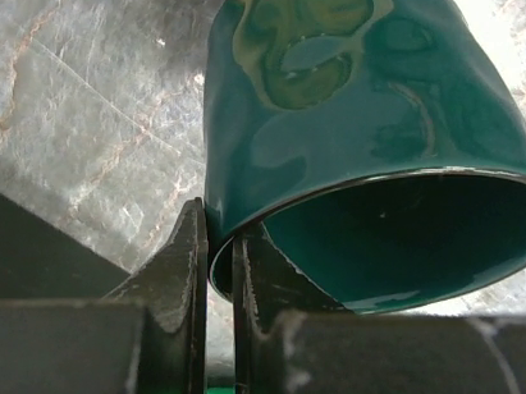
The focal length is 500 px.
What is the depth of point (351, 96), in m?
0.110
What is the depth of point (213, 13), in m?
0.210
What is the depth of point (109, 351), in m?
0.033
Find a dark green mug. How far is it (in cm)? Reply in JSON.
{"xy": [369, 134], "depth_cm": 10.3}
